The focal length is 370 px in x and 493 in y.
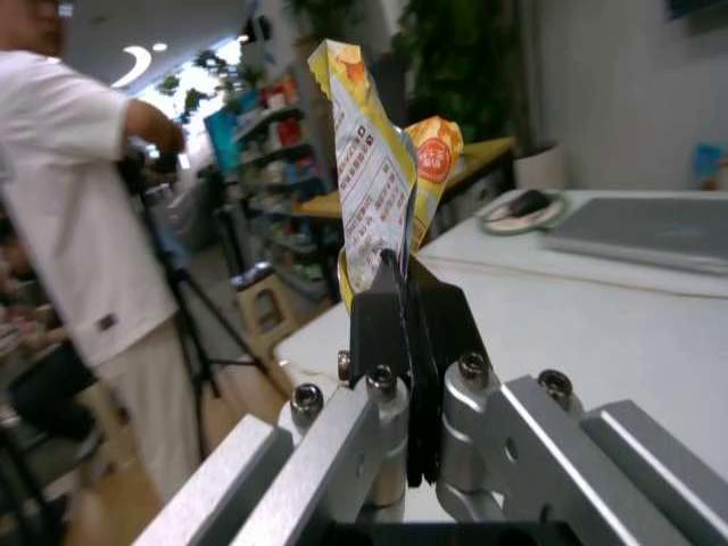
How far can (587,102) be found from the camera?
2.380 m

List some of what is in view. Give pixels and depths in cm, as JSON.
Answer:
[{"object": "yellow wrapper", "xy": [375, 188], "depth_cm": 14.0}]

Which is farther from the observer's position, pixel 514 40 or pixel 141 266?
pixel 514 40

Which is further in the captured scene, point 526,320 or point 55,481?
point 55,481

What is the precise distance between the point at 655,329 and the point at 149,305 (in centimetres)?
119.3

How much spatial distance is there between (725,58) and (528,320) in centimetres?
210.0

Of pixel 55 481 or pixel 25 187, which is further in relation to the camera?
pixel 55 481

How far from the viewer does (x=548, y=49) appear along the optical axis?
2486mm

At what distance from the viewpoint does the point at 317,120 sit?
9.808 ft

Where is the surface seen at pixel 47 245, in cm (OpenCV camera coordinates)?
(-83.8, -6.1, 96.3)

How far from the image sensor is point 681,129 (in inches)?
78.32

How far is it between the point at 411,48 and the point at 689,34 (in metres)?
1.596

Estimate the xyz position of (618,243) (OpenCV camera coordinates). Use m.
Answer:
(0.443, -0.041, 0.625)

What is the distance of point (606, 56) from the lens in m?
2.197

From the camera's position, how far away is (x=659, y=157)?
211.7 cm

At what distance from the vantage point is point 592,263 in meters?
0.639

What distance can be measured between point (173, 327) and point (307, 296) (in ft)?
6.563

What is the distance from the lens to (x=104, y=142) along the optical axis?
0.955 m
